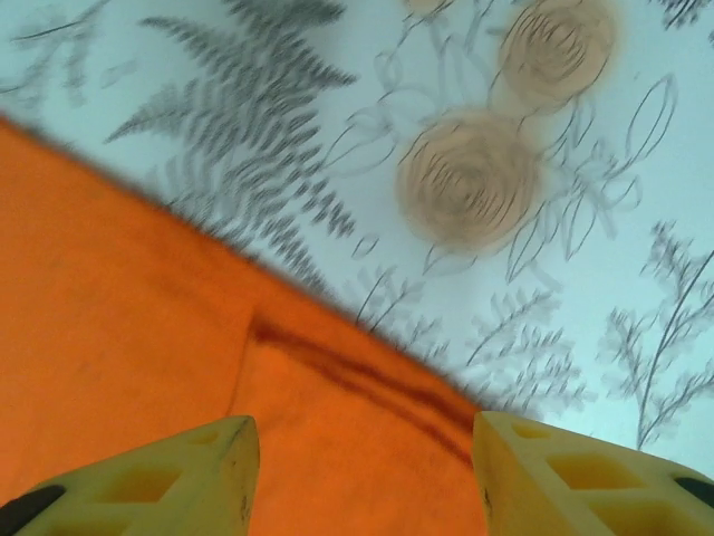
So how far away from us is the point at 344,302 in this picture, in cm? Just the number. 14.6
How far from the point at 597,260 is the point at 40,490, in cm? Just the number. 13.2
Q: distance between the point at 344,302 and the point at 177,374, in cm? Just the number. 7.9
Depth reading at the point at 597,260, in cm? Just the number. 12.1
